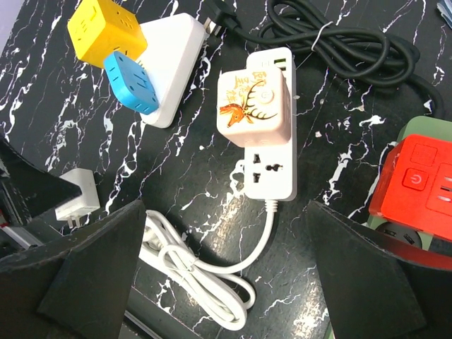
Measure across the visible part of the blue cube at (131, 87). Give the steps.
Physical size ≈ 7.0 cm
Edges: (114, 52), (145, 114)
Size in pixels = √((145 - 114)² + (114 - 52)²) = 69 px
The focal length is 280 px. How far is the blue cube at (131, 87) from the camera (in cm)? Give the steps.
Distance from the camera = focal length · physical size / size in pixels = 280 · 7.0 / 69 = 28.4 cm
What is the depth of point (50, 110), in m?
0.45
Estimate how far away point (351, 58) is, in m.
0.27
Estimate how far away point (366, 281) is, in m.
0.08
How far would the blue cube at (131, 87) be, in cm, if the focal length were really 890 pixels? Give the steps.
Distance from the camera = focal length · physical size / size in pixels = 890 · 7.0 / 69 = 90.3 cm
